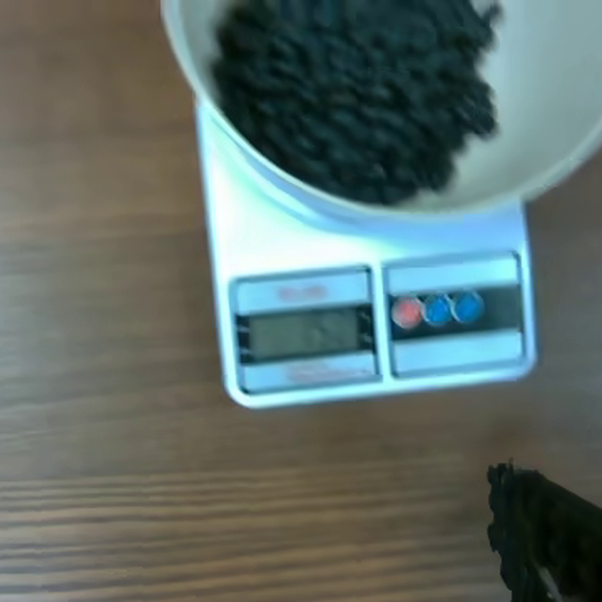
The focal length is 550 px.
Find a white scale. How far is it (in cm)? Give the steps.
Pixel: (373, 310)
Opposite edges: (212, 259), (525, 228)
Size in pixels = sqrt((525 - 212)**2 + (259 - 228)**2) = 315 px
True size ~ 15.3 cm
Distance = focal length * true size / size in pixels = 550 * 15.3 / 315 = 26.7 cm
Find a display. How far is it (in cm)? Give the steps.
Pixel: (310, 333)
Opposite edges: (250, 339), (358, 329)
Size in pixels = sqrt((358 - 250)**2 + (339 - 329)**2) = 108 px
True size ~ 5.2 cm
Distance = focal length * true size / size in pixels = 550 * 5.2 / 108 = 26.5 cm
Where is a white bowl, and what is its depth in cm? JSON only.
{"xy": [562, 66], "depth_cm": 21.6}
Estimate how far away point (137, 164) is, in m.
0.280
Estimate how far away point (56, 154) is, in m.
0.279
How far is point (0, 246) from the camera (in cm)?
27.4
